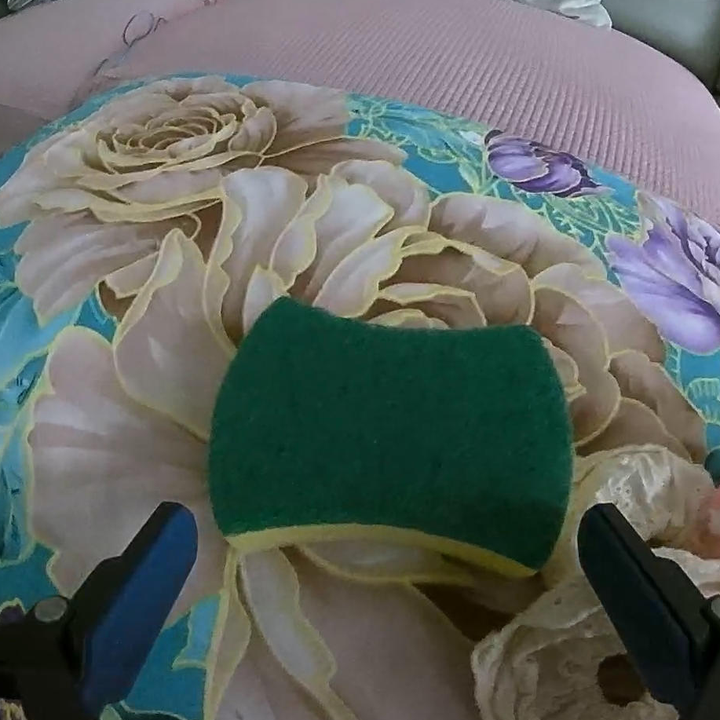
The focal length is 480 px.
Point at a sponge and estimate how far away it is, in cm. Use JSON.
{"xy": [345, 430], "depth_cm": 12.6}
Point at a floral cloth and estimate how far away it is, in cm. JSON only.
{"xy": [17, 398], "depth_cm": 14.8}
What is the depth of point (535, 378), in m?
0.138
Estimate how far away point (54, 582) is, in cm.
12.2
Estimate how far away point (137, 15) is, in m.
0.451
